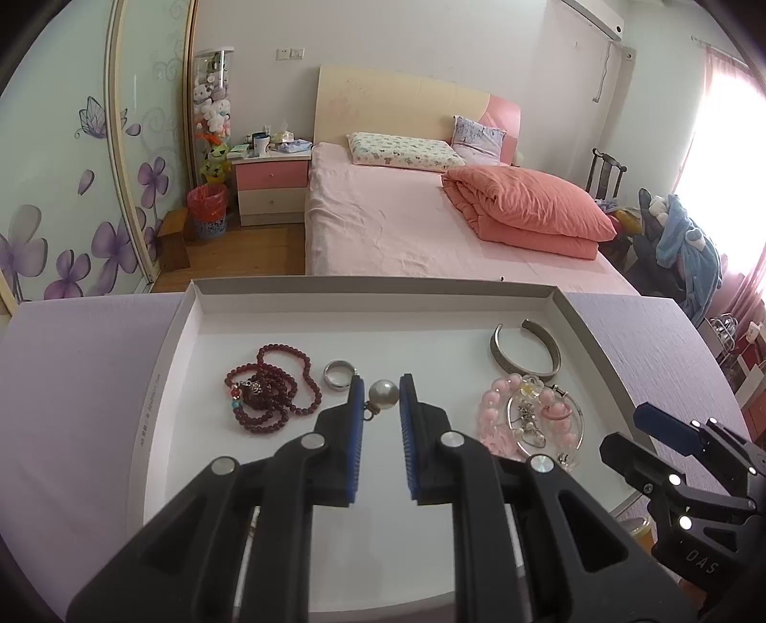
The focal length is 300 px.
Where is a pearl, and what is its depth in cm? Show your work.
Location: (384, 392)
Opposite edges: (383, 379), (383, 409)
Size in pixels = 409 - 379 = 30 px
Actual size: about 1.3 cm
Depth = focal length * actual size / size in pixels = 300 * 1.3 / 30 = 13.0 cm
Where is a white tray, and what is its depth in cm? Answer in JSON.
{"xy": [381, 554], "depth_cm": 11.2}
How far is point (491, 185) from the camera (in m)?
0.947
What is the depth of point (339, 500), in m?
0.065
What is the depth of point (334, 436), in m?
0.082
